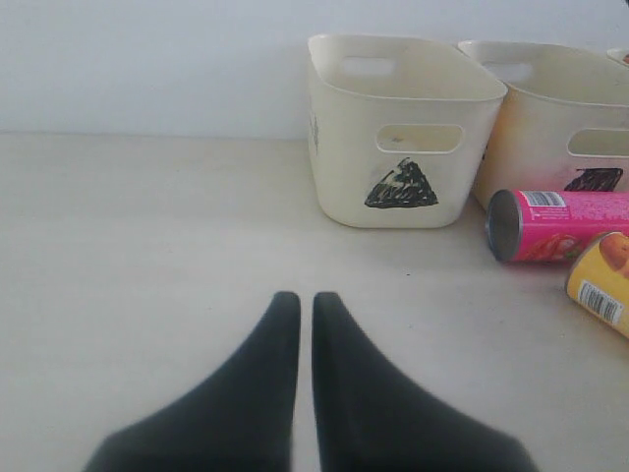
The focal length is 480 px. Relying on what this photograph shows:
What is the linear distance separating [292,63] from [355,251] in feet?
0.945

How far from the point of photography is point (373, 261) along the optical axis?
45.7 cm

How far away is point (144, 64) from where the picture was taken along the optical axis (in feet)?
2.001

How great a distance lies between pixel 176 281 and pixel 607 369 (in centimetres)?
34.1

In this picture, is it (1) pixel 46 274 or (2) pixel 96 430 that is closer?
(2) pixel 96 430

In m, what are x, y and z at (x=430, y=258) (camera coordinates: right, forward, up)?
(0.114, 0.465, -0.042)

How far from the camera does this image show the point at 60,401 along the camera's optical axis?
0.309m

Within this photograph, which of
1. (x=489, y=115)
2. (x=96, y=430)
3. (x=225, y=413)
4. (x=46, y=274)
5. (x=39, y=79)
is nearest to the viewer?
(x=225, y=413)

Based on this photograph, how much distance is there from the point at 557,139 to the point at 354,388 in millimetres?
459

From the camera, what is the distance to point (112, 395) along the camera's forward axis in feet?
1.032

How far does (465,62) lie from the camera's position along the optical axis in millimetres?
538

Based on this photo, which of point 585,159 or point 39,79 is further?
point 39,79

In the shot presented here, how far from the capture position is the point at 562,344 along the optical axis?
1.238ft

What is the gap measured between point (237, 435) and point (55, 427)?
0.298m

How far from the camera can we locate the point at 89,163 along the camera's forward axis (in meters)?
0.589

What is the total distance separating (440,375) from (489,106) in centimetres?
24.0

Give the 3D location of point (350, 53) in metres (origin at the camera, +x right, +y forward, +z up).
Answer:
(0.048, 0.613, 0.203)

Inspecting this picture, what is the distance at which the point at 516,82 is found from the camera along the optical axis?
2.137ft

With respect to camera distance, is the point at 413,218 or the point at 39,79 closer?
the point at 413,218

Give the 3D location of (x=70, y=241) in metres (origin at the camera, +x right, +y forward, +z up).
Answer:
(-0.225, 0.454, -0.025)

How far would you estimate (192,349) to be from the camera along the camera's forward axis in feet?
1.152

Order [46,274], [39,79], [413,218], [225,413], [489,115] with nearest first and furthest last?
[225,413]
[46,274]
[489,115]
[413,218]
[39,79]

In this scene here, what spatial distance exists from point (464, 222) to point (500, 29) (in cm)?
27.8
